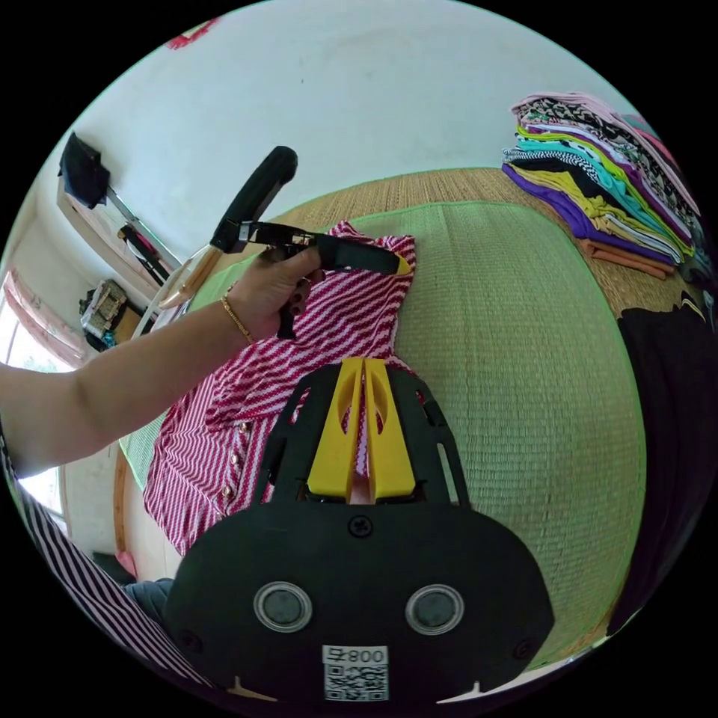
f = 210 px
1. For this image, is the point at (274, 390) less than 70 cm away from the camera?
yep
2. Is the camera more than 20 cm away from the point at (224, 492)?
yep
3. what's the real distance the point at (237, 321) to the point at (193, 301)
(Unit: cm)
about 79 cm
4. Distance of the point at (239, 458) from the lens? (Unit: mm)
about 258 mm
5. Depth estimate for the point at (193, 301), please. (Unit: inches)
about 27 in
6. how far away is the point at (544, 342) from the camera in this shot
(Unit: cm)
about 18 cm
